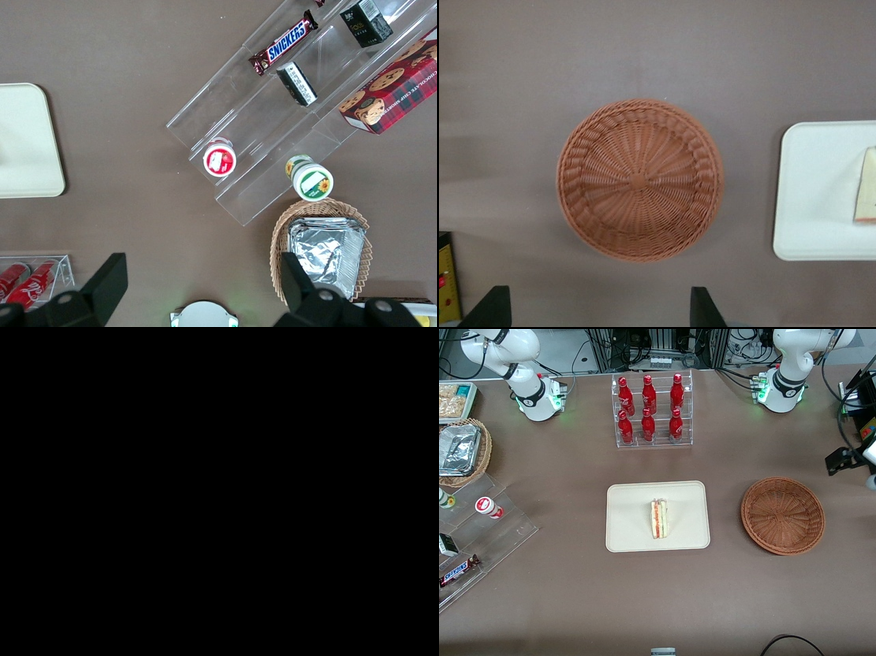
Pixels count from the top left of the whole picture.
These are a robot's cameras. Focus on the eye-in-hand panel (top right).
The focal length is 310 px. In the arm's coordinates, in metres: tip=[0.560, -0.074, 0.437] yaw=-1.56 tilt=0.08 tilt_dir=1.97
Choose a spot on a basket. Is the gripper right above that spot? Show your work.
Basket: pixel (639, 180)
Spot straight below the gripper: (634, 177)
Offset right in the picture ≈ 0.011 m
Offset up in the picture ≈ -0.005 m
Picture right, in the arm's axes = (cos(yaw), sin(yaw)) = (cos(-1.56), sin(-1.56)) = (0.011, -1.000)
Picture up, in the arm's axes = (-sin(yaw), cos(yaw)) = (1.000, 0.011)
Move = offset right × picture right + offset up × picture up = 0.011 × (0.011, -1.000) + (-0.005) × (1.000, 0.011) = (-0.005, -0.011) m
Goal = tip + move = (0.560, -0.074) + (-0.005, -0.011) = (0.555, -0.085) m
Distance to move = √((-0.005)² + (-0.011)²) = 0.012 m
Lined up (within 0.02 m)? 0.012 < 0.02, so yes
